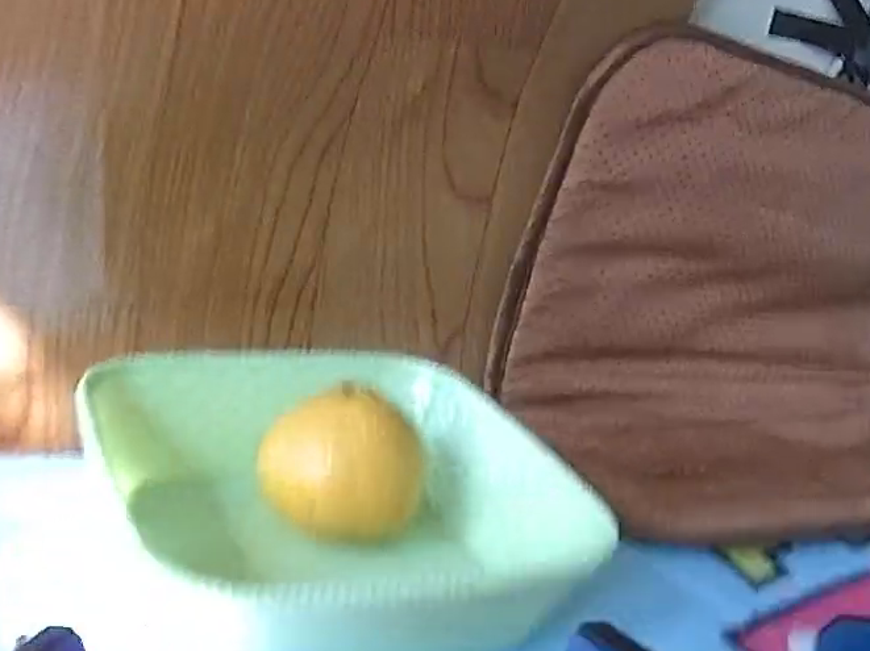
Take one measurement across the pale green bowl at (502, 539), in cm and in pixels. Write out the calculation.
Actual size ≈ 19.1 cm
Edge pixels: (126, 519), (602, 501)
Size in the image = sqrt((602 - 126)^2 + (519 - 501)^2) = 476 px
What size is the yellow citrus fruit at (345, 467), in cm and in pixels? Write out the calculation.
Actual size ≈ 6.4 cm
Edge pixels: (288, 410), (403, 525)
Size in the image = sqrt((403 - 288)^2 + (525 - 410)^2) = 163 px
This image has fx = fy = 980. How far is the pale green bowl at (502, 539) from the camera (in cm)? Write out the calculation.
Distance from the camera = focal length * actual size / size in the image = 980 * 19.1 / 476 = 39.3 cm
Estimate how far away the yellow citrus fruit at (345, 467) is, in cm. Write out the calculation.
Distance from the camera = focal length * actual size / size in the image = 980 * 6.4 / 163 = 38.5 cm
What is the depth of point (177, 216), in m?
0.45
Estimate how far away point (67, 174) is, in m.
0.41
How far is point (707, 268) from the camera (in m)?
0.55
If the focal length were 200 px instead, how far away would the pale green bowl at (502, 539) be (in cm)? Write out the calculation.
Distance from the camera = focal length * actual size / size in the image = 200 * 19.1 / 476 = 8.0 cm
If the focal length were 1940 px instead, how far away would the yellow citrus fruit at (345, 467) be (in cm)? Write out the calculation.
Distance from the camera = focal length * actual size / size in the image = 1940 * 6.4 / 163 = 76.2 cm
